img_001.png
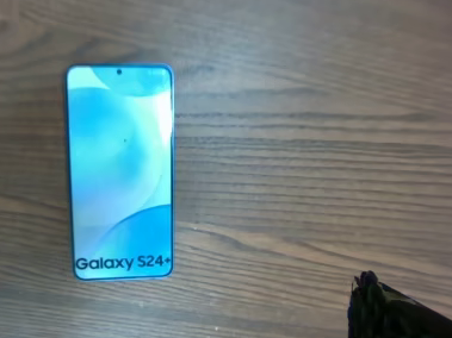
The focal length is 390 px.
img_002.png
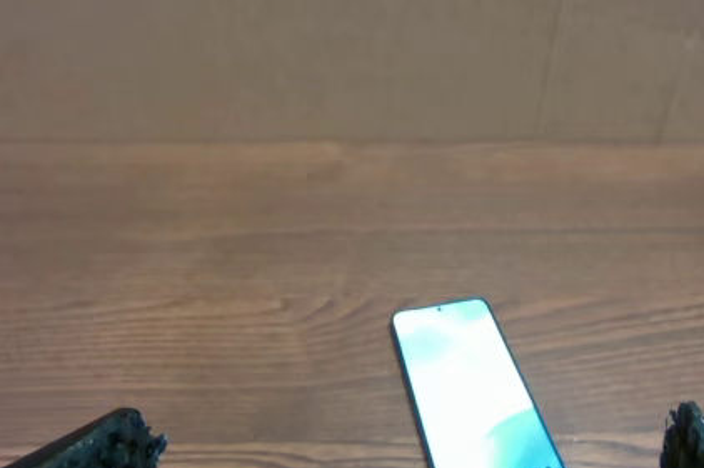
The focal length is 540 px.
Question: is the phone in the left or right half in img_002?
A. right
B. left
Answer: A. right

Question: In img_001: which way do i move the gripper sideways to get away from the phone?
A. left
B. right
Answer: B. right

